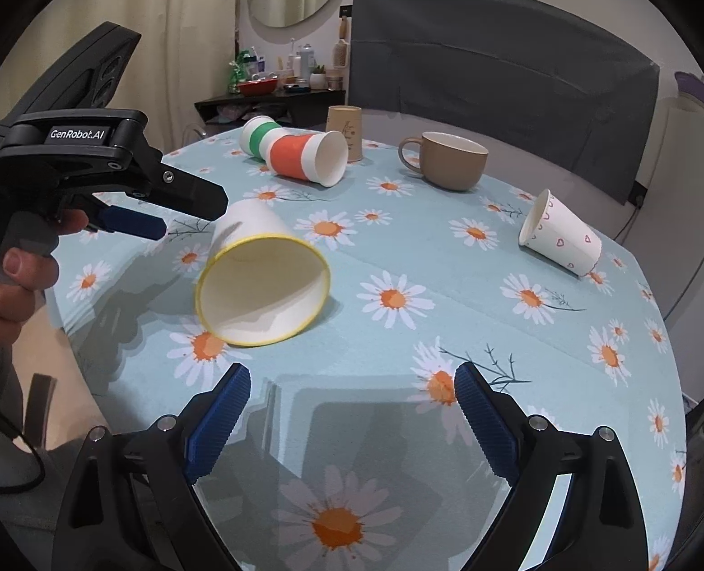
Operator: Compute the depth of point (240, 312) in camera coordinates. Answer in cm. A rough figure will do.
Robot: 16 cm
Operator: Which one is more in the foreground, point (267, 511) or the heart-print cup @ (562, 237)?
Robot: point (267, 511)
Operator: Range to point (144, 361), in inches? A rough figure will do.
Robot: 6 in
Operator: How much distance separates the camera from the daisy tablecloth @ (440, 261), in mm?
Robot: 236 mm
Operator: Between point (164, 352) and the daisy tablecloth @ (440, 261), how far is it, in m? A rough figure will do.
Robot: 0.23 m
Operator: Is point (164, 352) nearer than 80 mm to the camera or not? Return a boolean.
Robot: false
